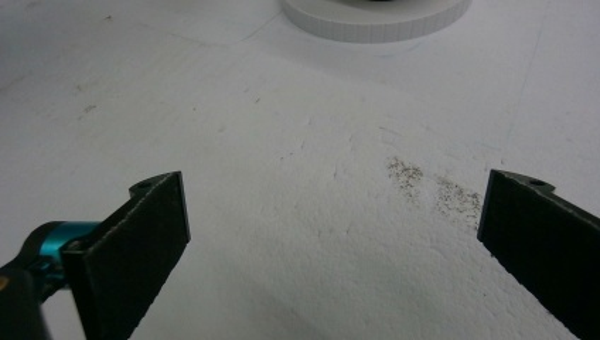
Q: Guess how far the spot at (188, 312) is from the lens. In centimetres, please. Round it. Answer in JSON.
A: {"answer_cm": 13}
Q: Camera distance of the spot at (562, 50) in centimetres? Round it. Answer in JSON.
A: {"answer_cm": 20}
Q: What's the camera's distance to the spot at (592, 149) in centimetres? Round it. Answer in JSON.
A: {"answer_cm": 16}
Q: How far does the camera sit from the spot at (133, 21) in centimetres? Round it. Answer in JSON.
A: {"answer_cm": 30}
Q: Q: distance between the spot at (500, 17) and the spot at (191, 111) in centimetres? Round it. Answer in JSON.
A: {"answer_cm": 24}
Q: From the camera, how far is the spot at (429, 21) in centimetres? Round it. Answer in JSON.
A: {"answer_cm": 23}
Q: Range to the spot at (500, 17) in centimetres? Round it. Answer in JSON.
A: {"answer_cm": 24}
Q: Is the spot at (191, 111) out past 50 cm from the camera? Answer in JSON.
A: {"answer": false}
